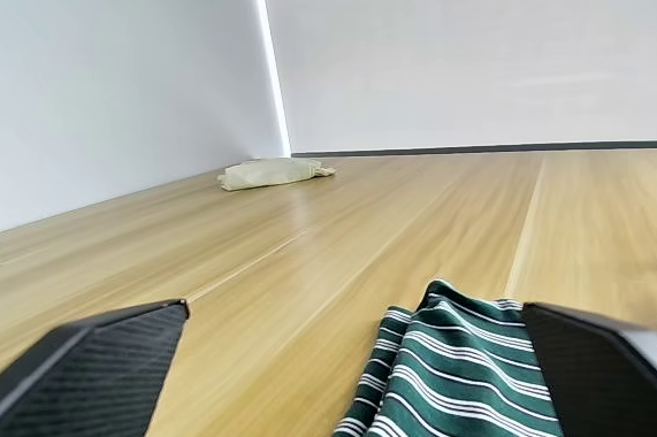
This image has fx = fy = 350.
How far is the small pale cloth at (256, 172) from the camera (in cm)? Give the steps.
True size ≈ 19.6 cm
Edges: (217, 178), (321, 164)
Size in pixels = √((321 − 217)² + (178 − 164)²) = 105 px
Depth = focal length × true size / size in pixels = 350 × 19.6 / 105 = 65.3 cm
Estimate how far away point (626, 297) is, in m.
0.26
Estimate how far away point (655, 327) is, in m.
0.23
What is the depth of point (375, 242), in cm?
39.2
